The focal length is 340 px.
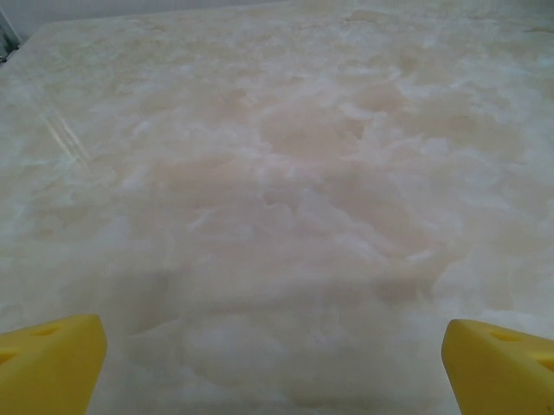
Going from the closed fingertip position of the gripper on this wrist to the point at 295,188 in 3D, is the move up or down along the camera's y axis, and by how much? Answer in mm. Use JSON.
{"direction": "up", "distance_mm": 48}

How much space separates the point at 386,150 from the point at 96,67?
0.917 feet

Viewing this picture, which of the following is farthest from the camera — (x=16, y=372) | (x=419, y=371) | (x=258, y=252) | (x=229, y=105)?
(x=229, y=105)

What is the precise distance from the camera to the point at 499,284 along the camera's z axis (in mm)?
155

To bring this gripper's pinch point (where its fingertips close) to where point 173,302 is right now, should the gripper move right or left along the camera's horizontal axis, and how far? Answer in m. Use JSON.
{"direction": "left", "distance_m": 0.048}

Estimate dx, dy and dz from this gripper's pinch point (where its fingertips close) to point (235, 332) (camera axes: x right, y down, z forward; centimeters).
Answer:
(-1.7, 2.0, 5.8)

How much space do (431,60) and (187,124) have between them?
0.675ft

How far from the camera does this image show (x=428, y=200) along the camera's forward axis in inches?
7.43

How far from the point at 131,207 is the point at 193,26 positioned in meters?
0.250

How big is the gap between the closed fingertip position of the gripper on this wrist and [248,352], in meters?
0.059

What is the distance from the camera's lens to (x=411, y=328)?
14.6 cm

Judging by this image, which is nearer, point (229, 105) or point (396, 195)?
point (396, 195)

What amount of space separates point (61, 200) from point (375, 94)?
0.754 feet

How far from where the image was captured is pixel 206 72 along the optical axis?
29.7 centimetres

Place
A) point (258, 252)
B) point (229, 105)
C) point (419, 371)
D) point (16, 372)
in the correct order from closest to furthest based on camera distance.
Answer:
1. point (16, 372)
2. point (419, 371)
3. point (258, 252)
4. point (229, 105)

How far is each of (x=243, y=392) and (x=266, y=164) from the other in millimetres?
131

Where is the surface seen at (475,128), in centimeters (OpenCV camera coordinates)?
(13.5, -5.4, 22.3)

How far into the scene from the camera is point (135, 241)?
18.8 centimetres

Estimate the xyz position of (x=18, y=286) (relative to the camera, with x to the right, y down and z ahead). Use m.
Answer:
(-0.132, 0.040, 0.175)

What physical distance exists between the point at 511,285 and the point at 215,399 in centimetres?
13.9

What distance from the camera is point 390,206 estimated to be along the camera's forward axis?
18.8 cm

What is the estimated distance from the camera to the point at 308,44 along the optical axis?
1.026 feet

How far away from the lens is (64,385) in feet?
0.257

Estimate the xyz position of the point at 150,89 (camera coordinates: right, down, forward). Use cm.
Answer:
(-10.3, -10.3, 28.7)

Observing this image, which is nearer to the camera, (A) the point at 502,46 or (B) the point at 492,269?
(B) the point at 492,269

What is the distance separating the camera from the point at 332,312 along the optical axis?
15.3 cm

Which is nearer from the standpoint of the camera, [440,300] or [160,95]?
[440,300]
